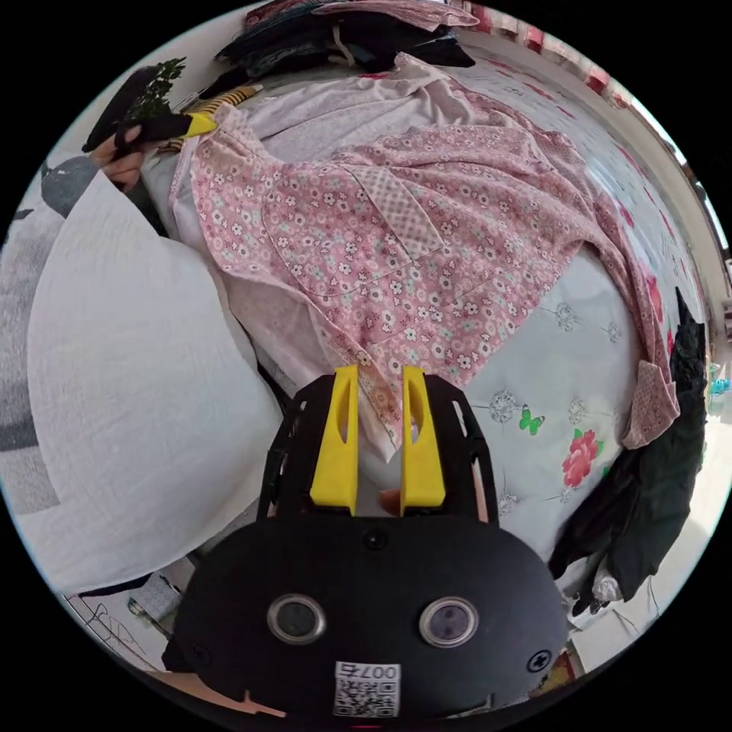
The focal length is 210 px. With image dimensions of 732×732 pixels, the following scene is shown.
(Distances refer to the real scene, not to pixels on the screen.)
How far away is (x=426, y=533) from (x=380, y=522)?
12mm

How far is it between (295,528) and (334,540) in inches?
0.43

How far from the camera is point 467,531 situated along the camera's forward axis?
0.04 metres

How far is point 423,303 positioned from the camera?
0.548ft

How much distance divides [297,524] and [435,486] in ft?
0.14

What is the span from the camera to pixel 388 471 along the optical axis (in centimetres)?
17.4

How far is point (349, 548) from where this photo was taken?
42 mm

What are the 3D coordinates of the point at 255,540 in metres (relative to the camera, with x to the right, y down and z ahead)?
(-0.029, 0.044, 0.042)

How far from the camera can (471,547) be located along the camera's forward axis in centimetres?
3.9

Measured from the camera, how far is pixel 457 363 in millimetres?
165

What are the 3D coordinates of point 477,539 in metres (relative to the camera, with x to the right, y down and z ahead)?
(0.029, 0.043, 0.040)

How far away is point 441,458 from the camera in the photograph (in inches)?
2.68

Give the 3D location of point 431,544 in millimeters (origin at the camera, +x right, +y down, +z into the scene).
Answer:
(17, 42, 41)

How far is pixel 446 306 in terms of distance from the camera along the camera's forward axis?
0.17 m

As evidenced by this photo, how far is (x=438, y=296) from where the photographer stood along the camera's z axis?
0.17 metres
